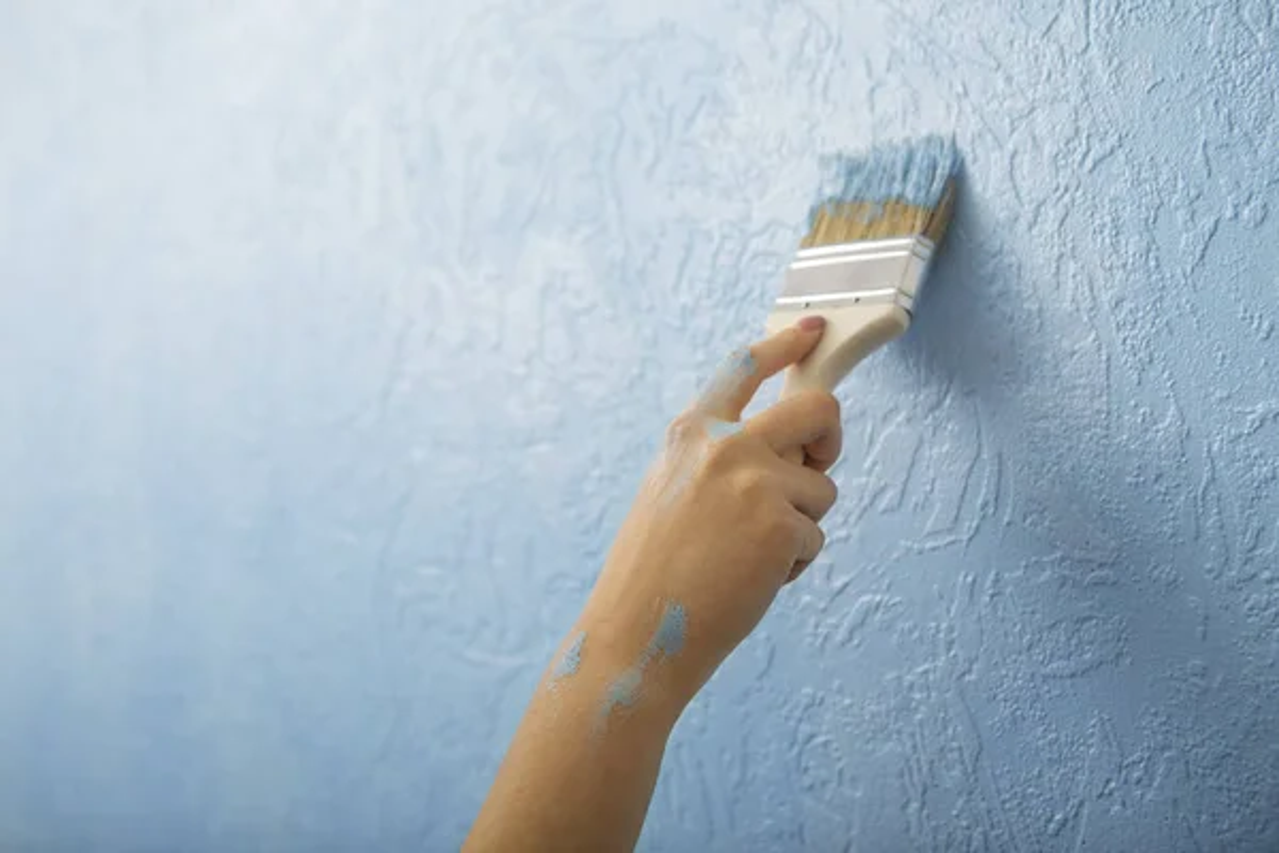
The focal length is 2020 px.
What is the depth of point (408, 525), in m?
1.024
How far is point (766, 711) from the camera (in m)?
0.912
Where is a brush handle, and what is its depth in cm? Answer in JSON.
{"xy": [838, 346], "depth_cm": 79.9}
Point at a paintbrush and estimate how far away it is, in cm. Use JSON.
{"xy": [866, 252], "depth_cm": 81.5}
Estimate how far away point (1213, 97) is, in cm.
77.0
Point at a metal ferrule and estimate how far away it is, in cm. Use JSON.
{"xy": [857, 274], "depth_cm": 81.3}
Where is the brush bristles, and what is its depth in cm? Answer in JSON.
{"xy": [887, 195], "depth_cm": 83.0}
